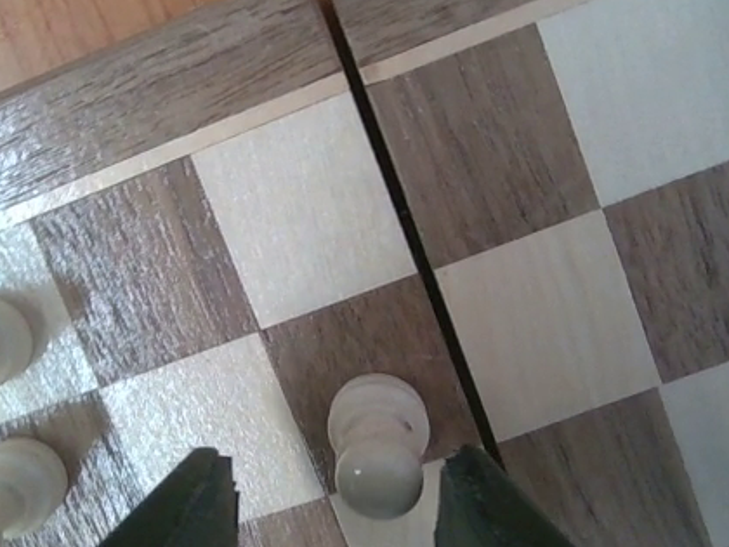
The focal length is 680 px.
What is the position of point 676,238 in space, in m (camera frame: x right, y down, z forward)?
(0.049, -0.006, 0.109)

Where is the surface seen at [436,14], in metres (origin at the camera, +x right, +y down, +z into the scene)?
(0.011, -0.040, 0.103)

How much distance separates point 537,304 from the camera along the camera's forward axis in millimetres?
111

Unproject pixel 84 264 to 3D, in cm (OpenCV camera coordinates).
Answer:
(-4.6, -0.1, 11.0)

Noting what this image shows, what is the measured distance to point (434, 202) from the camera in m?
0.108

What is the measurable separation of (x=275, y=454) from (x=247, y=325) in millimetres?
23

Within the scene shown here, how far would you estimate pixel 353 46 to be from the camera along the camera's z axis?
0.104 meters

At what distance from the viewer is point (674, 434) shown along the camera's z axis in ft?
0.375

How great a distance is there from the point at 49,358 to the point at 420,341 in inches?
2.46

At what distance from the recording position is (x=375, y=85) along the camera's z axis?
105 millimetres

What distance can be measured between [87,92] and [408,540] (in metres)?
0.091

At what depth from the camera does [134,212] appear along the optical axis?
0.109 metres

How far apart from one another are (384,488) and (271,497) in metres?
0.035

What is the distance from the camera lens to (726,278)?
110mm

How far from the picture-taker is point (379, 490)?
3.50 inches

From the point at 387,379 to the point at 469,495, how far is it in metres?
0.035

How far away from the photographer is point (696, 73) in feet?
0.344
